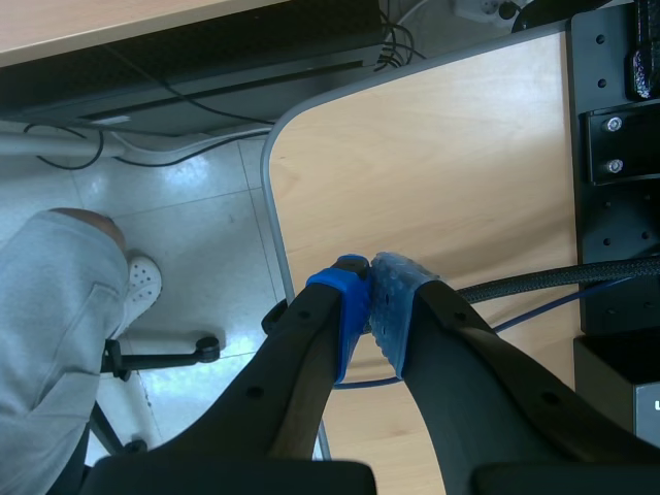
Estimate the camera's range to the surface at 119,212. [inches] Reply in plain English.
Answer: It's 44.5 in away.
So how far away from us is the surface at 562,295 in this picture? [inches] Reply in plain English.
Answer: Roughly 13.3 in.
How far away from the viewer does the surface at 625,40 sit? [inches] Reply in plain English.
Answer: About 11.4 in from the camera.
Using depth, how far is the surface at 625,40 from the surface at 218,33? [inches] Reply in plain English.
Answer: About 15.3 in apart.
